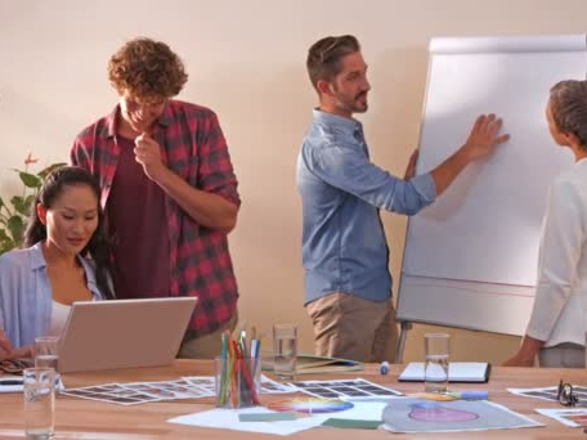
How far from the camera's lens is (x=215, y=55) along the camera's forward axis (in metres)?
8.45

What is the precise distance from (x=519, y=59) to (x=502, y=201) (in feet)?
1.71

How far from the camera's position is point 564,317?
600 cm

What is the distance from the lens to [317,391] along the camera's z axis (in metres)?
4.58

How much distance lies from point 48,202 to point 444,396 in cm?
201

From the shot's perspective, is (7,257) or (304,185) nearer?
(7,257)

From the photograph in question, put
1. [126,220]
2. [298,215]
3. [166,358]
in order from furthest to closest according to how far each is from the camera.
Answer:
[298,215] → [126,220] → [166,358]

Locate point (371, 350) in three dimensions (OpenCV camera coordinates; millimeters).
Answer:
(286, 480, 7209)

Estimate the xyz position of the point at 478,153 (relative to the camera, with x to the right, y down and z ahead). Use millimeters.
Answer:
(674, -242, 7160)

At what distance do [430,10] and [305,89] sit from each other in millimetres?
661

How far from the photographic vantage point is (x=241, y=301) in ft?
27.9

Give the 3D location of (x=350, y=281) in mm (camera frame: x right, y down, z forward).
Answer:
(207, 221, 7084)

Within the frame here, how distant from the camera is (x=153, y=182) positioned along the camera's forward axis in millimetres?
6558

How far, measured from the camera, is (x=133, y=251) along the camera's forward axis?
661cm

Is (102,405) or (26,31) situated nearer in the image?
(102,405)

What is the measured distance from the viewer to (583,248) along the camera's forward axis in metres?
6.00

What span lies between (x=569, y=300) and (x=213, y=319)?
1.26m

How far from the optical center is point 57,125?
8807 mm

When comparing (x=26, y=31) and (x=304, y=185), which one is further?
(x=26, y=31)

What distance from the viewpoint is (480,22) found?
784 centimetres

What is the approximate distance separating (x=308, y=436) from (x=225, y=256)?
10.2 feet

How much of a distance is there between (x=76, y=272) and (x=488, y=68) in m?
2.04

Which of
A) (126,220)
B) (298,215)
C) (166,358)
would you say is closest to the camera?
(166,358)
